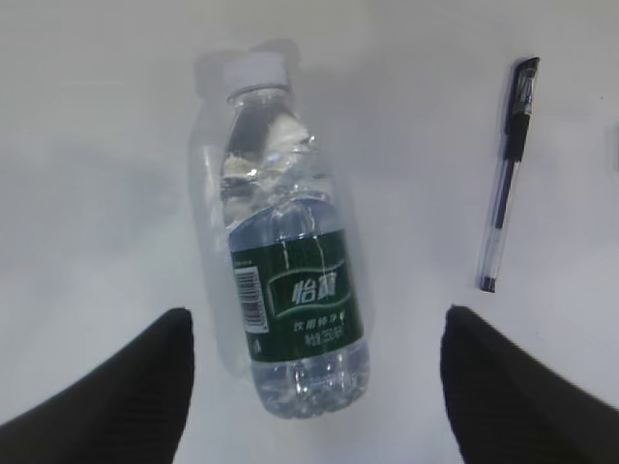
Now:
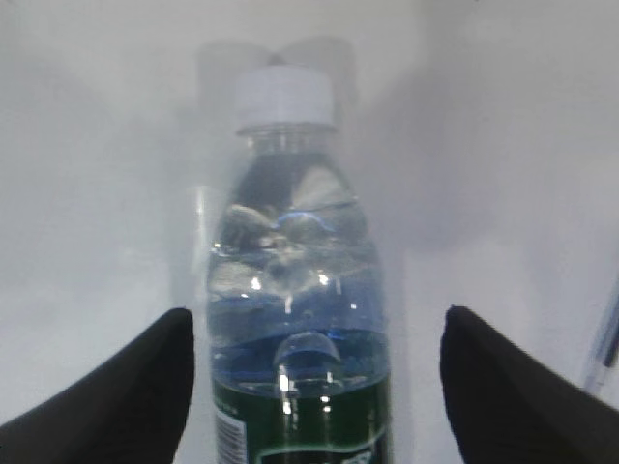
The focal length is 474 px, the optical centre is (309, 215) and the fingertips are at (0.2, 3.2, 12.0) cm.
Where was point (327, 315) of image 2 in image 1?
[297, 193]
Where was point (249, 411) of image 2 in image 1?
[257, 258]
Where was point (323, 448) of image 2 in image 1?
[306, 269]
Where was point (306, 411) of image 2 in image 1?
[292, 248]
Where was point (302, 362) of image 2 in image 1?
[285, 220]
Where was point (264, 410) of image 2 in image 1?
[267, 253]
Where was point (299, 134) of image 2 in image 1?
[266, 94]
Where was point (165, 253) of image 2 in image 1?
[187, 195]
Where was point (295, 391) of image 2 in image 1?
[284, 238]
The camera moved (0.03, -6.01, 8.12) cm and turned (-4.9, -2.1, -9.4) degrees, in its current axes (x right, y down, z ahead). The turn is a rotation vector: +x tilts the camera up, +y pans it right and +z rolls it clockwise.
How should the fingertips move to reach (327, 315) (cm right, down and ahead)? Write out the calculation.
Same point in image 1: (297, 193)
Lens distortion: small
Without the rotation = (297, 193) rotated by (4.9, 2.1, 9.4) degrees = (321, 152)
Parallax in y = 152 − 315 = -163 px
Pixels from centre = 152 − 215 = -63 px
Depth = (focal length × move down − pixels from centre × move ahead) ÷ parallax = (474 × (-6.01) − (-63) × 8.12) ÷ (-163) = (-2848.74 − (-511.56)) ÷ (-163) = -2337.18 ÷ (-163) = 14.3 cm
Right of the camera = (x − centre x) × depth ÷ focal length = (327 − 309) × 14.3 ÷ 474 = 0.5 cm
Down from the camera = (y − centre y) × depth ÷ focal length = (315 − 215) × 14.3 ÷ 474 = 3.0 cm
Offset = (right, down, depth) − fingertips = (0.5, 3.0, 14.3) − (0.2, 3.2, 12.0) = (0.3, -0.2, 2.3) cm
Between the fingers? no
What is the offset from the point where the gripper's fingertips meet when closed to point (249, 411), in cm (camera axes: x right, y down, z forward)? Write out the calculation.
Same point in image 1: (257, 258)
Lens distortion: small
Without the rotation = (257, 258) rotated by (4.9, 2.1, 9.4) degrees = (272, 210)
Parallax in y = 210 − 411 = -201 px
Pixels from centre = 210 − 215 = -5 px
Depth = (focal length × move down − pixels from centre × move ahead) ÷ parallax = (474 × (-6.01) − (-5) × 8.12) ÷ (-201) = (-2848.74 − (-40.6)) ÷ (-201) = -2808.14 ÷ (-201) = 14.0 cm
Right of the camera = (x − centre x) × depth ÷ focal length = (249 − 309) × 14.0 ÷ 474 = -1.8 cm
Down from the camera = (y − centre y) × depth ÷ focal length = (411 − 215) × 14.0 ÷ 474 = 5.8 cm
Offset = (right, down, depth) − fingertips = (-1.8, 5.8, 14.0) − (0.2, 3.2, 12.0) = (-2.0, 2.6, 2.0) cm
Between the fingers? no
